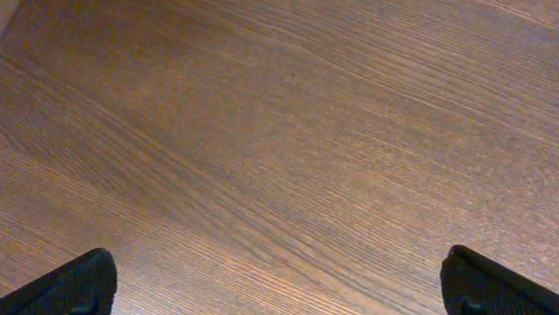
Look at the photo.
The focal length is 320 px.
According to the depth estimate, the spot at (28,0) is 31.1 cm from the camera.
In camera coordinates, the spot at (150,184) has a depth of 27.3 cm.
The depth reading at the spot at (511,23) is 27.5 cm.
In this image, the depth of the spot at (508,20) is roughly 27.6 cm.
